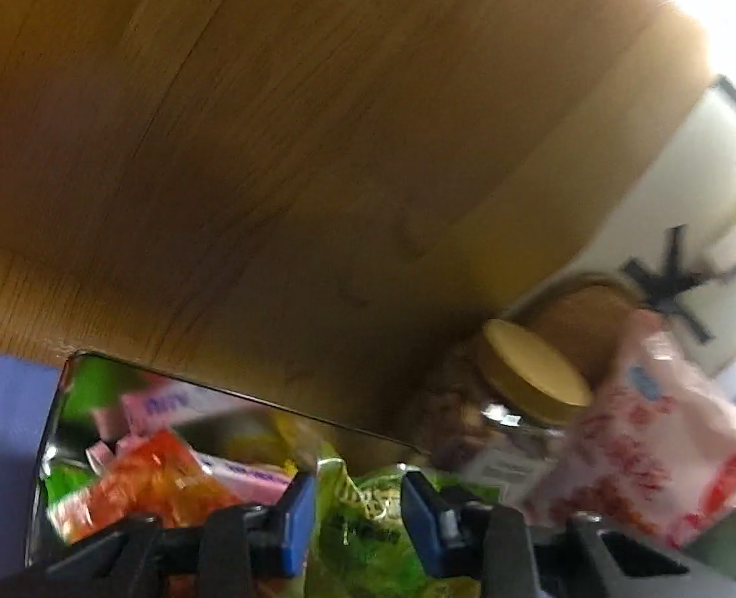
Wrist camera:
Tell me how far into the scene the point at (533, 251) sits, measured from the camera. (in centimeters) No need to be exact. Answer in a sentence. In this image, the depth of the point at (533, 251) is roughly 32 centimetres.
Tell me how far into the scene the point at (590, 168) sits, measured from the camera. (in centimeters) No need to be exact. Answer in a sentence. In this image, the depth of the point at (590, 168) is roughly 28 centimetres.
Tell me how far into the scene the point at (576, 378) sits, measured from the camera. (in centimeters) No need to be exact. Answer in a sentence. In this image, the depth of the point at (576, 378) is roughly 32 centimetres.
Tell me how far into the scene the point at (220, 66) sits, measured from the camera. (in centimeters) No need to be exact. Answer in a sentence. In this image, the depth of the point at (220, 66) is roughly 22 centimetres.
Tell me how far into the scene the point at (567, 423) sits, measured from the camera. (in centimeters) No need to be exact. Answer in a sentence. In this image, the depth of the point at (567, 423) is roughly 29 centimetres.
